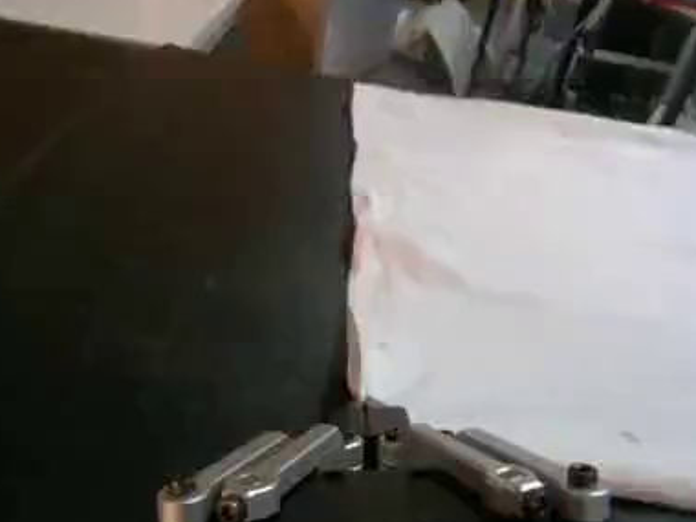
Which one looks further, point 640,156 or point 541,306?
point 640,156

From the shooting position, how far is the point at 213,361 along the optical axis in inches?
10.41

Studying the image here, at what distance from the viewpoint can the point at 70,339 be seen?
261 mm

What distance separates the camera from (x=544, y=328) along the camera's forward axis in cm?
31.5

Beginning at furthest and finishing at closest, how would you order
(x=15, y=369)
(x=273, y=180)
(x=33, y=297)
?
(x=273, y=180), (x=33, y=297), (x=15, y=369)

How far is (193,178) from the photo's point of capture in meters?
0.399

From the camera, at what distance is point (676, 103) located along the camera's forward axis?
7.821ft

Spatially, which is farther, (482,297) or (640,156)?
(640,156)

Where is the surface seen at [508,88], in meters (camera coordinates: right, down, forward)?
(0.619, -0.666, 2.364)

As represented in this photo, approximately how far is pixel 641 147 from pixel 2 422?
0.571m

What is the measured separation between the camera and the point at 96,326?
270 mm

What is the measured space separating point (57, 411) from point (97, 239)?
0.398 feet

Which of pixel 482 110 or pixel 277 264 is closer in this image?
pixel 277 264

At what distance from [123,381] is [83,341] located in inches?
1.23

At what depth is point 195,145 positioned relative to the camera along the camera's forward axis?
440mm

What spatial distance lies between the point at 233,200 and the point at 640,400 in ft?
0.828

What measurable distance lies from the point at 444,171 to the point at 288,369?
0.823ft

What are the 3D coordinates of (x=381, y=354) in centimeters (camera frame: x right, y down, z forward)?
(1.5, 4.3, 27.9)

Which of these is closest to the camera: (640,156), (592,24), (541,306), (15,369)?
(15,369)

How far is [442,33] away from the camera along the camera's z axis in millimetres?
3217

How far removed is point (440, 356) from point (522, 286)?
3.57 inches

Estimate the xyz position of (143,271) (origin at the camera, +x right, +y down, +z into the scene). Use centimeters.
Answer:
(-10.5, 0.6, 30.9)

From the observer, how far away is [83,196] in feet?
1.171
